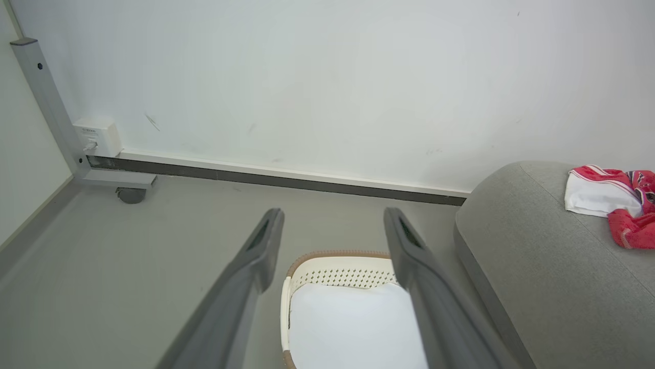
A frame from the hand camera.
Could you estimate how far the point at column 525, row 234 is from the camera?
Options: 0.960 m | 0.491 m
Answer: 0.491 m
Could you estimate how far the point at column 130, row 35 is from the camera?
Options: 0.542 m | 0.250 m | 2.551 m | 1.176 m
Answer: 0.542 m
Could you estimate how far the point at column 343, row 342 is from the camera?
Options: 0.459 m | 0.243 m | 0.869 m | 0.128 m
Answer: 0.459 m
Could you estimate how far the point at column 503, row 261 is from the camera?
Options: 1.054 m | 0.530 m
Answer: 0.530 m
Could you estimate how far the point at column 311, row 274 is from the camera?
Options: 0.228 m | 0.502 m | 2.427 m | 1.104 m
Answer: 0.502 m
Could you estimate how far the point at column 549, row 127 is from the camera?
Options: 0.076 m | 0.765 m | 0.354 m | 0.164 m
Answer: 0.765 m
